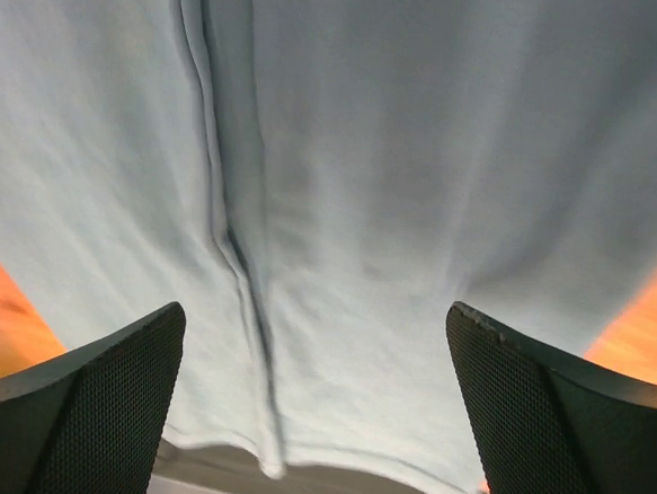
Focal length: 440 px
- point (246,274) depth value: 17.8cm.
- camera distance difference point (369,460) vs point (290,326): 8.2cm.
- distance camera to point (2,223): 18.9cm.
